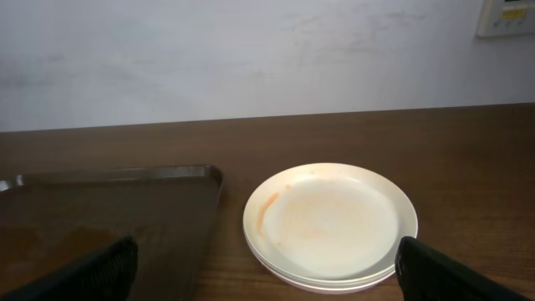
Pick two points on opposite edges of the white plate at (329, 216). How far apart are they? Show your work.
Physical size ≈ 18.6 cm
Edge pixels: (243, 223), (416, 223)
Apparent size = 416 − 243 = 173 px
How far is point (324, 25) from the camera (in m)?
0.519
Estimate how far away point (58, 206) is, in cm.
40.4
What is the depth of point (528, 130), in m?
0.460
